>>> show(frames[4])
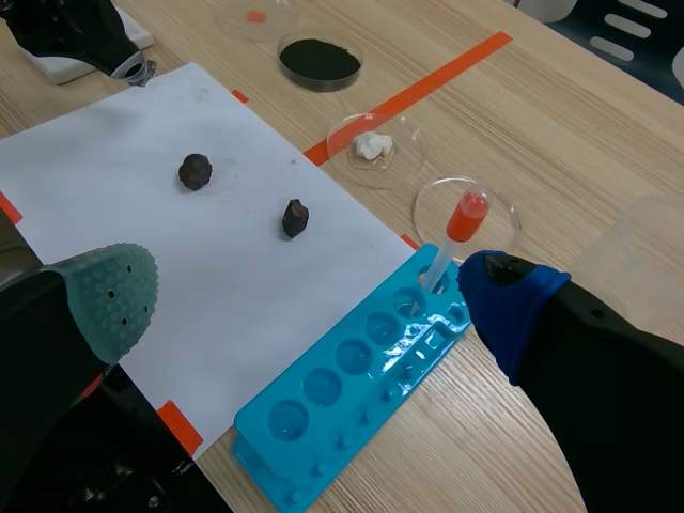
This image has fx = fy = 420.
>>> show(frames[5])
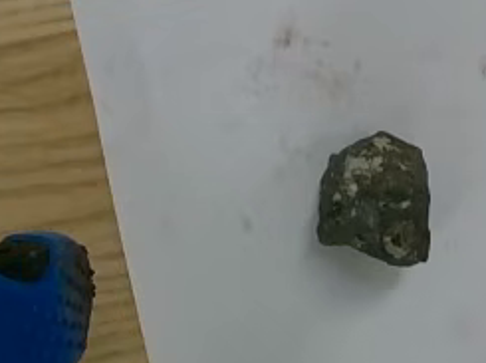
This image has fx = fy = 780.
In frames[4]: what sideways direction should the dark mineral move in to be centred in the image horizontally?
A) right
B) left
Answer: A
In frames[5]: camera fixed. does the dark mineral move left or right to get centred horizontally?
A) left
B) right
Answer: A
